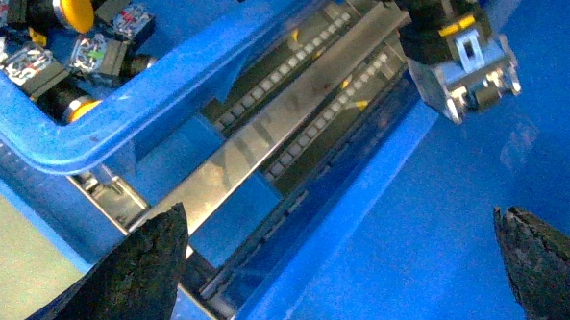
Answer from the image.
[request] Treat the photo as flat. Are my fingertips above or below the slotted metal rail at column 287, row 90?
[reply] below
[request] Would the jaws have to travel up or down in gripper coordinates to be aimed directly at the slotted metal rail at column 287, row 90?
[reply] down
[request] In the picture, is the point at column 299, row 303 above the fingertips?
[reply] no
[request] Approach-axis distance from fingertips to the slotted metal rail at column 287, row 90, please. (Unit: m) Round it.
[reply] 0.28 m
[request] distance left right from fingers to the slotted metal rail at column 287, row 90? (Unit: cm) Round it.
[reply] left 3 cm
